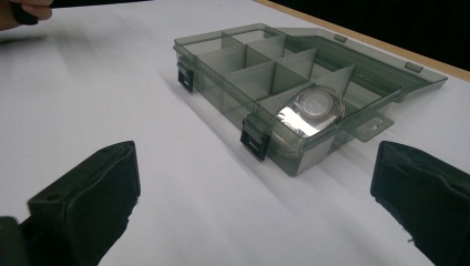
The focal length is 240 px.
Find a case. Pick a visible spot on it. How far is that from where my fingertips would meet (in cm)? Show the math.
Where the fingertips would meet: at (253, 146), depth ≈ 11.2 cm
Case: at (304, 87), depth ≈ 20.4 cm
Ahead = object depth - fingertip depth = 20.4 - 11.2 = 9.2 cm
Right of the fingertips ≈ 5.0 cm
Down from the fingertips ≈ -4.5 cm
Total distance = √(ahead² + right² + down²) = √(9.2² + 5.0² + (-4.5)²) = 11.4 cm
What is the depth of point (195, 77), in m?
0.25
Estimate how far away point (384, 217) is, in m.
0.16
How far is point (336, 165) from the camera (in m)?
0.20
